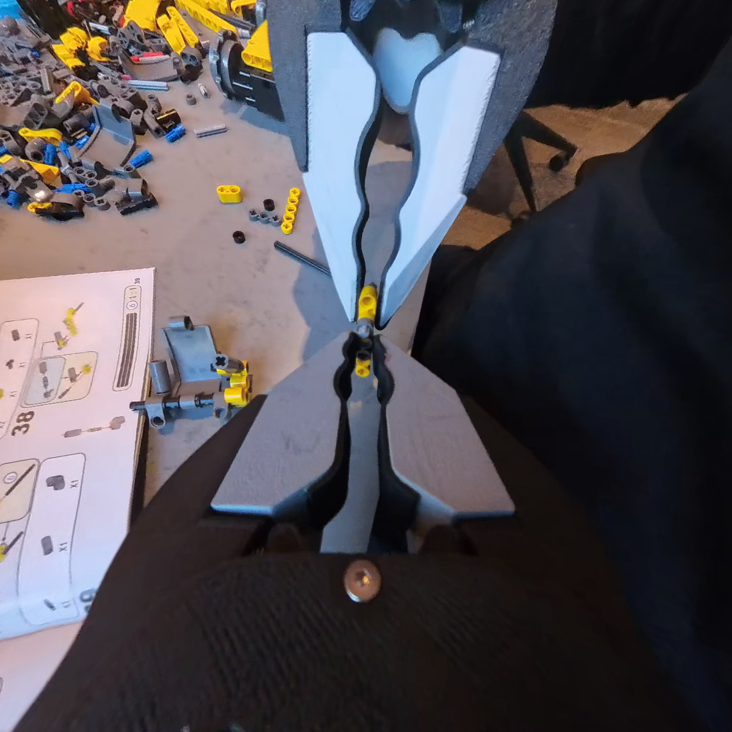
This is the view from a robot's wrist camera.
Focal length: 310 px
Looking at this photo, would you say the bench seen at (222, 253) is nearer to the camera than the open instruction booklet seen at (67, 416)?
no

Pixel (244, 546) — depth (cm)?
around 5.8 centimeters

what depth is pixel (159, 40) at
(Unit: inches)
around 10.3 inches

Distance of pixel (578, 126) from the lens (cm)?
around 138.8 centimeters

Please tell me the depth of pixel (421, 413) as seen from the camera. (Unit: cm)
around 8.9 centimeters

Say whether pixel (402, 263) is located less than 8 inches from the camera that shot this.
yes

